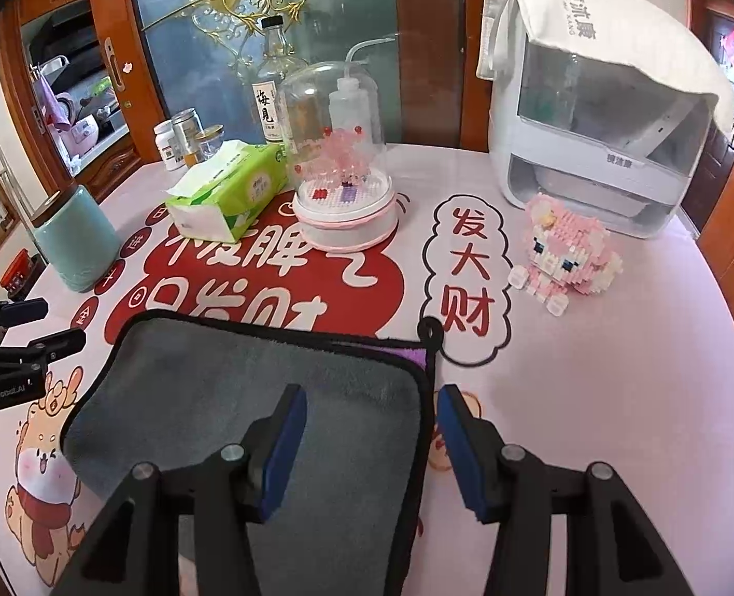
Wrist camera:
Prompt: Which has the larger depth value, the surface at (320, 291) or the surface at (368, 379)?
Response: surface at (320, 291)

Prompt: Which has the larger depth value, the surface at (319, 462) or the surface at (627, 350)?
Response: surface at (627, 350)

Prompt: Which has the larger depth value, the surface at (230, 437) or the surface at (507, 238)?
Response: surface at (507, 238)

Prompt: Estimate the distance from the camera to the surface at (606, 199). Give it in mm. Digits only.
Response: 276

